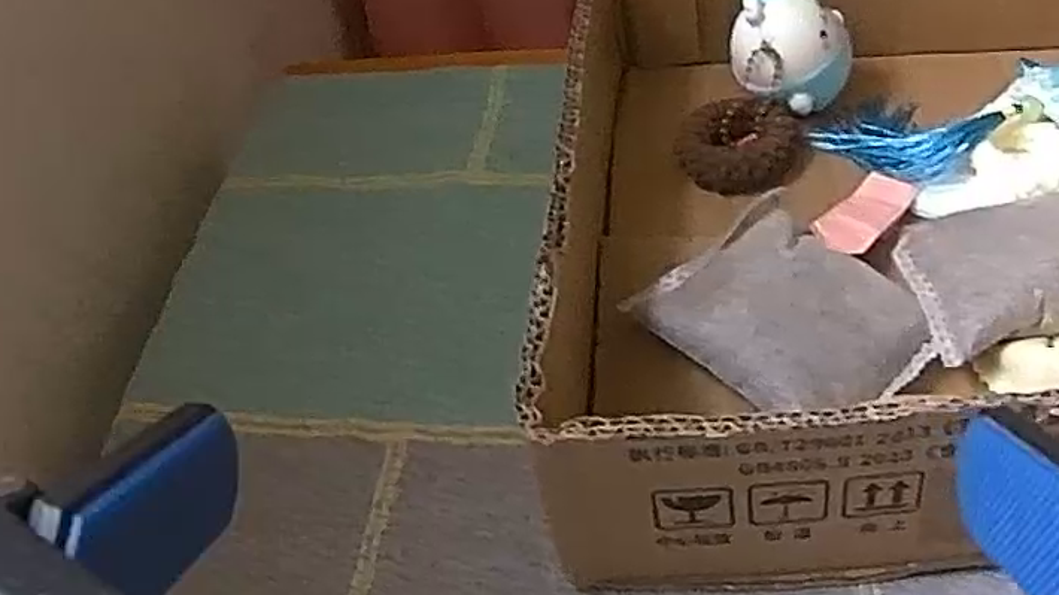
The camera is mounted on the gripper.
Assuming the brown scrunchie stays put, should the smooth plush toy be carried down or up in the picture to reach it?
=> Down
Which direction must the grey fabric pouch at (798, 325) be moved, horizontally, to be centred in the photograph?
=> Left
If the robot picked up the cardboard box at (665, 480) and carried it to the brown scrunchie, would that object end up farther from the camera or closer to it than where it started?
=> Farther
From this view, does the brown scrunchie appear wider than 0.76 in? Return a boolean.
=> True
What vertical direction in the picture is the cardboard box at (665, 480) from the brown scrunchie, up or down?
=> Down
